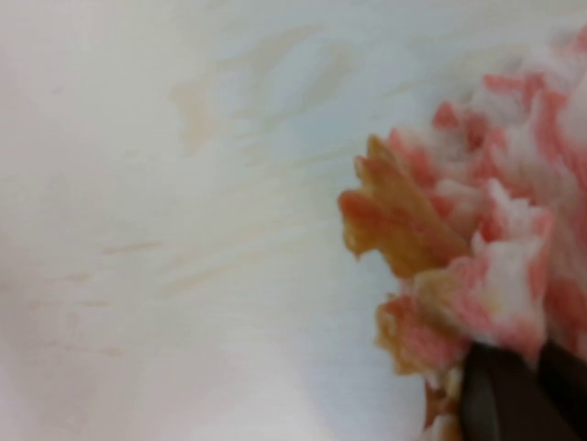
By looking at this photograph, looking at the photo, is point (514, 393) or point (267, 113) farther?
point (267, 113)

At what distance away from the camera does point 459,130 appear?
15.9 cm

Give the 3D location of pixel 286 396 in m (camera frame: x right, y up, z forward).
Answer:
(0.000, -0.062, 0.203)

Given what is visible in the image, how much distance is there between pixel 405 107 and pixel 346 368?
89 millimetres

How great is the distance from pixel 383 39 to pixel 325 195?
0.054 m

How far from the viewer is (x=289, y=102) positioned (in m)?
0.198

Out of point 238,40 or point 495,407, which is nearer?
point 495,407

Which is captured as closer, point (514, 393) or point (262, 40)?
point (514, 393)

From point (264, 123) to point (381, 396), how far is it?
4.08 inches

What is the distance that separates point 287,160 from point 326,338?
65mm

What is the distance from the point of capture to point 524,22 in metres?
0.155

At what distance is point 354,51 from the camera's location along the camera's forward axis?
0.604 feet

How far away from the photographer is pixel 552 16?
0.497 feet

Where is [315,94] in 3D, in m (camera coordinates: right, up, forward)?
(0.010, 0.046, 0.192)

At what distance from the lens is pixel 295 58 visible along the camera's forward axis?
197mm

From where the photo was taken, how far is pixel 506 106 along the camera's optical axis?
152mm

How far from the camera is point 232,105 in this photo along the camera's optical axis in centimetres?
21.1

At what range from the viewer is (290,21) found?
0.649 ft

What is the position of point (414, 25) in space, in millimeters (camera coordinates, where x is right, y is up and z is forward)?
(40, 62, 173)

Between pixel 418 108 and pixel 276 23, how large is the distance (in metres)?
0.064
